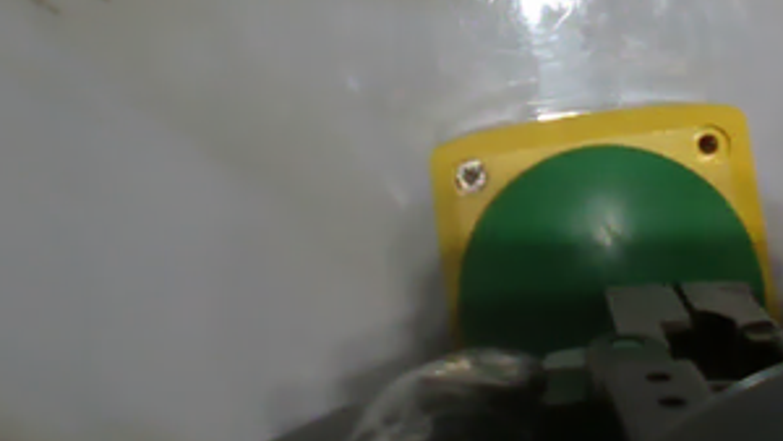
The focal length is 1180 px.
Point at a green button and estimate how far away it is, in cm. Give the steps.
Location: (609, 217)
Edge pixels: (461, 276), (732, 209)
Span in pixels = sqrt((732 - 461)**2 + (276 - 209)**2) = 279 px
True span ~ 5.5 cm
Distance = focal length * true span / span in pixels = 1180 * 5.5 / 279 = 23.3 cm
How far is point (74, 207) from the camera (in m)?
0.323
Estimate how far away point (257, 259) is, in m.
0.321
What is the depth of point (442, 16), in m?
0.323
